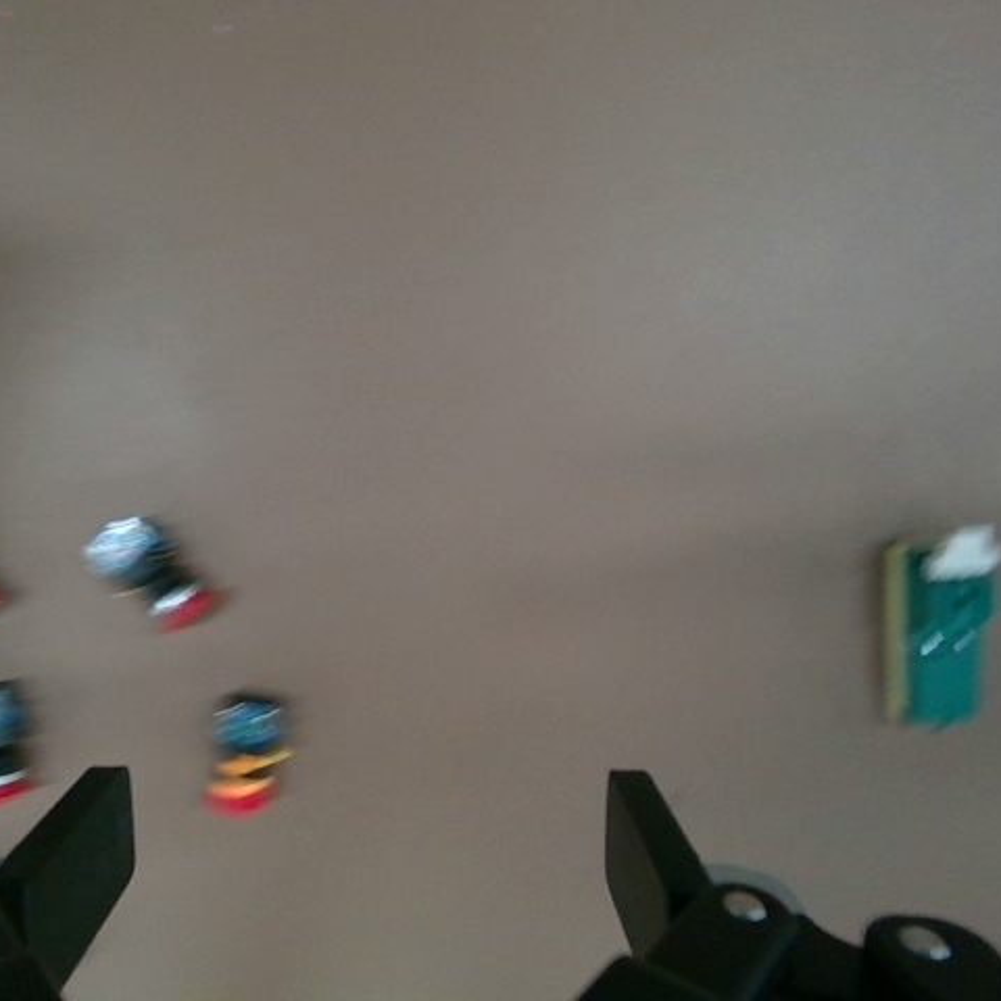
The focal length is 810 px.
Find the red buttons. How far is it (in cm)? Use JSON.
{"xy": [182, 576], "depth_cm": 53.4}
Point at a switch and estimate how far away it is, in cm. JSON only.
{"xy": [941, 630], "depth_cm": 52.9}
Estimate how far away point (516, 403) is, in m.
0.541
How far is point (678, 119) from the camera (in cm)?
52.1
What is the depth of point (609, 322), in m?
0.536
